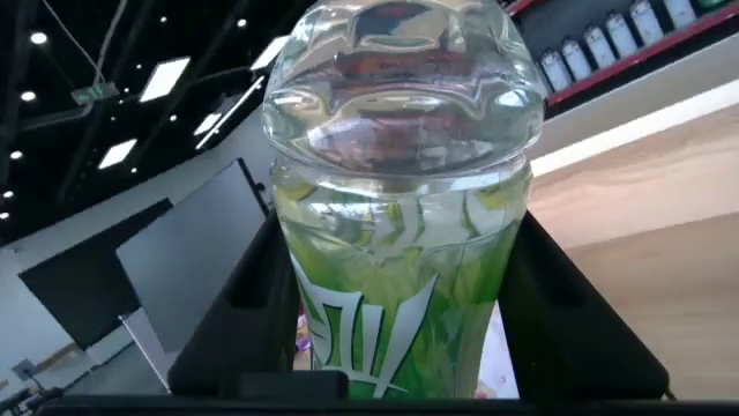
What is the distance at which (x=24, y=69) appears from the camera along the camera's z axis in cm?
310.2

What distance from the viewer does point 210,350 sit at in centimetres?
7.3

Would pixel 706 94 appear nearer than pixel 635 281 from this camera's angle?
Yes

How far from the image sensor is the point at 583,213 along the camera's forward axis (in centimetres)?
50.9

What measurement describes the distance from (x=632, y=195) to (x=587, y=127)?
14.1cm

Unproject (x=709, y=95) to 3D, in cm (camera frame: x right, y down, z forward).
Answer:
(27.5, -9.3, 30.2)

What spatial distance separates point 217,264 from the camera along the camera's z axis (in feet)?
2.545

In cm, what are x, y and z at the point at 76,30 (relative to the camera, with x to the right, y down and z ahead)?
(-231.7, -143.7, 300.5)

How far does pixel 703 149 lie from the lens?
1.338 feet

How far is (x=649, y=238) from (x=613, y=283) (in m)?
0.085

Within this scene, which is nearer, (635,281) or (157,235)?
(635,281)

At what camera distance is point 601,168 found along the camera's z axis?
472 mm

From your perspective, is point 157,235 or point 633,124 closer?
point 633,124

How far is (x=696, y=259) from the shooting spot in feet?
1.305

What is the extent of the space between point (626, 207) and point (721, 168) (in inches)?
3.86

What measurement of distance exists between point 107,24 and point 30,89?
95.8 cm

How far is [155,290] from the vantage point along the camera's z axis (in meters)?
0.928

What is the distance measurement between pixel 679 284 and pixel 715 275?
0.097 ft

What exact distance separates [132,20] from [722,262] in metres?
4.057

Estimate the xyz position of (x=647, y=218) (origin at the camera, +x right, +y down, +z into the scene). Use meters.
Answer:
(0.350, 0.011, 0.471)

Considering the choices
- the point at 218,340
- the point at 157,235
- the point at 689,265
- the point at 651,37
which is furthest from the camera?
the point at 651,37

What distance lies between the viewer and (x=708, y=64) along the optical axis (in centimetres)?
36.3

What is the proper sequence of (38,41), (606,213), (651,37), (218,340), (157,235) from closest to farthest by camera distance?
(218,340) < (606,213) < (157,235) < (651,37) < (38,41)
